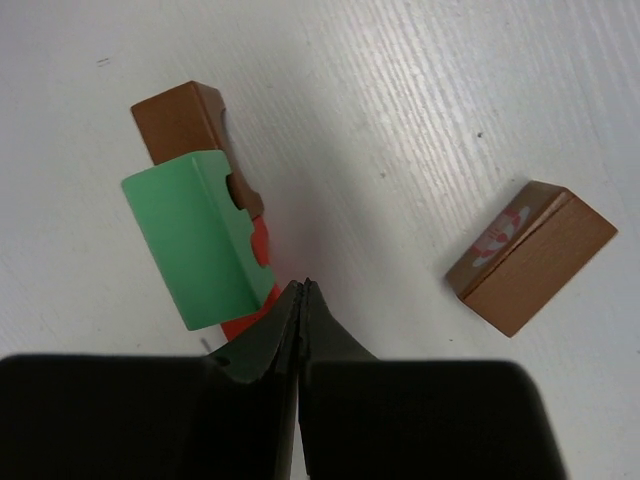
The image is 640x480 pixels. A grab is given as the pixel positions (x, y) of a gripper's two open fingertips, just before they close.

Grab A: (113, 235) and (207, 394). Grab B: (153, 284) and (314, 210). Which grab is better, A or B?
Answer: B

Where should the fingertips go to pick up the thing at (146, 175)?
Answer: [[184, 120], [250, 324]]

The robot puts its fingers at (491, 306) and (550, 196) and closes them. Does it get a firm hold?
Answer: No

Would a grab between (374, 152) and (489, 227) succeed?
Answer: No

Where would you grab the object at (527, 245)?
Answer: [[480, 334], [563, 162]]

